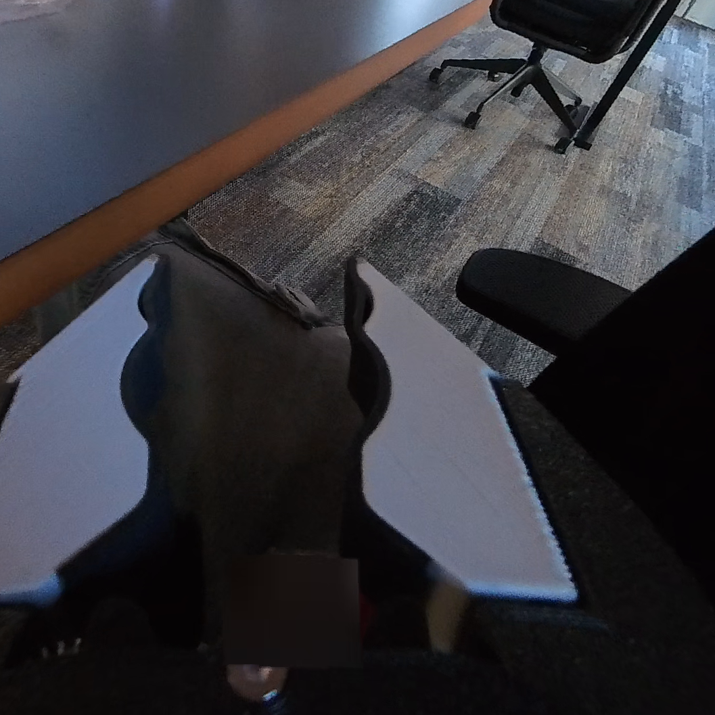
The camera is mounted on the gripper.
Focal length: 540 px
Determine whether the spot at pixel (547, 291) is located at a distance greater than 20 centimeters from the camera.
Yes.
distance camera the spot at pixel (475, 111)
233.1 centimeters.
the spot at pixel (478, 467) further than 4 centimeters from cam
Yes.
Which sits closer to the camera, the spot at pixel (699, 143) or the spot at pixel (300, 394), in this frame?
The spot at pixel (300, 394).
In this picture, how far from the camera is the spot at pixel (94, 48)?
26.6 centimeters.
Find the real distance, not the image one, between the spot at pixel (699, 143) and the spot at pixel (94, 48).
325.9 centimeters.
